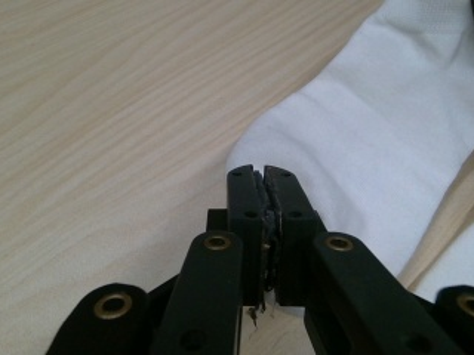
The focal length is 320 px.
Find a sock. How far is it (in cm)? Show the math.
Pixel: (421, 89)
Endpoints: (326, 66), (455, 175)
Span in the image = √((455 - 326)² + (175 - 66)²) = 169 px
Actual span ≈ 8.8 cm
Distance from the camera = focal length · actual span / span in the image = 320 · 8.8 / 169 = 16.7 cm
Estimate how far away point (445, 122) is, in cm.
16.8
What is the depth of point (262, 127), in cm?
16.1
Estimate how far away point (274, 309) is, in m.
0.130
